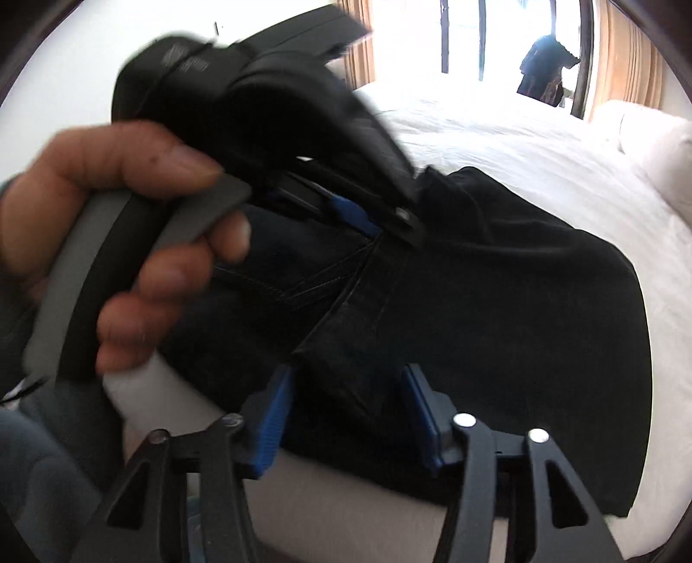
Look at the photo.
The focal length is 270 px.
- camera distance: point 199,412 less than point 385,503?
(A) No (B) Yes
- A
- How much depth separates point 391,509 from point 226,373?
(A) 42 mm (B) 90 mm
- A
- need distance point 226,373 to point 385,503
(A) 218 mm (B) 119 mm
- B
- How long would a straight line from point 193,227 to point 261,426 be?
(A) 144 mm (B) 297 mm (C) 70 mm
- C
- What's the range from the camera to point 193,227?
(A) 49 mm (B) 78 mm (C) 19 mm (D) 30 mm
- B
